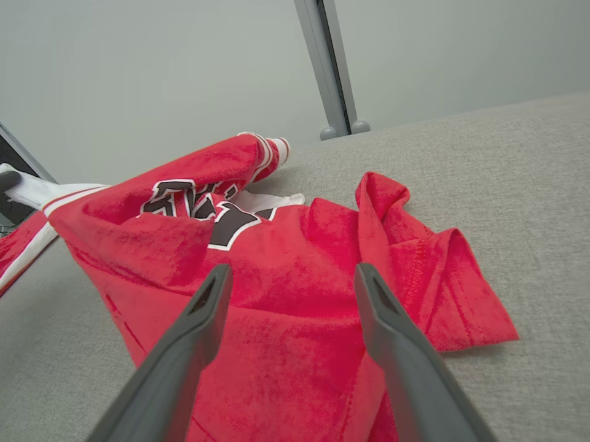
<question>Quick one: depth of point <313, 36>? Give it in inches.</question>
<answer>22.9 inches.</answer>
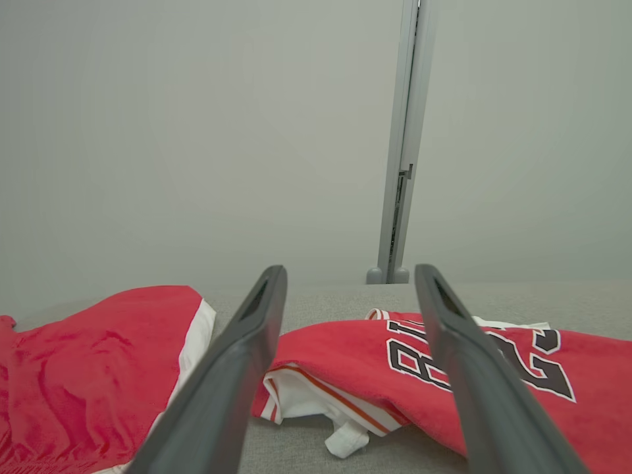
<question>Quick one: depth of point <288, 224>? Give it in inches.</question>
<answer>29.1 inches.</answer>
